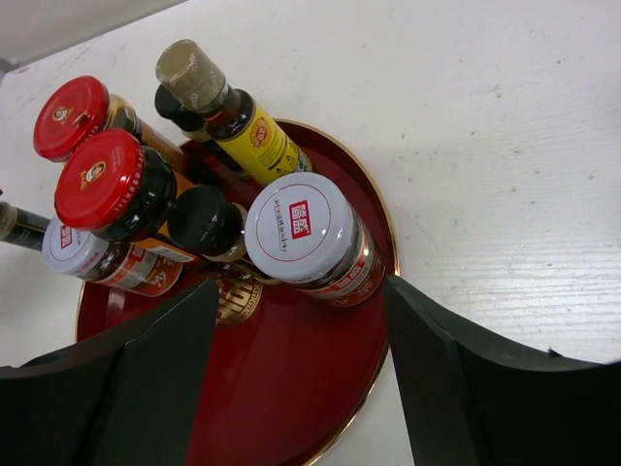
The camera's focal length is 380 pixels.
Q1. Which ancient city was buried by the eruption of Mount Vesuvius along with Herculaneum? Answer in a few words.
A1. The Roman city of Pompeii.

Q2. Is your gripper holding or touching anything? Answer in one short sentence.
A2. The gripper's jaws are open around a jar, but I can't tell if they are touching it.

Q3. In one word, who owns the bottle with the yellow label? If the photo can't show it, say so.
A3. Unknown

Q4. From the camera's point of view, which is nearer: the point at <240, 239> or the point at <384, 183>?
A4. The point at <240, 239>

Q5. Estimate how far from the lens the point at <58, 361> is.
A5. About 7.2 centimeters

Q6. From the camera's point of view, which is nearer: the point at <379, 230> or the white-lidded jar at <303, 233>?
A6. The white-lidded jar at <303, 233>

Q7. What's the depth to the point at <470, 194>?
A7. About 27.3 centimeters

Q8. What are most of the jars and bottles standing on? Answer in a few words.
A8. A round, dark red tray.

